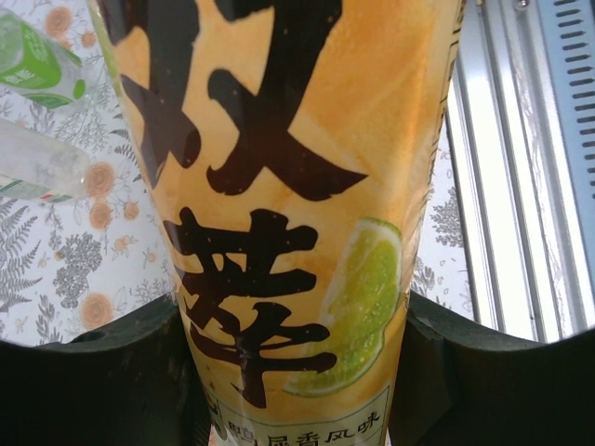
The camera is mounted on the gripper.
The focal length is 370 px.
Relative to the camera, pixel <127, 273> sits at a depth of 15.3 inches.
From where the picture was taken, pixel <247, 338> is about 2.8 inches away.
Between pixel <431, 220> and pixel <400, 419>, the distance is 10.1 inches.
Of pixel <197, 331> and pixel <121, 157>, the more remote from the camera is pixel <121, 157>.
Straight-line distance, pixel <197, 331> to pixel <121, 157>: 15.2 inches.
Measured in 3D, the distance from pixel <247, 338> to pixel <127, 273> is 14.2 inches.
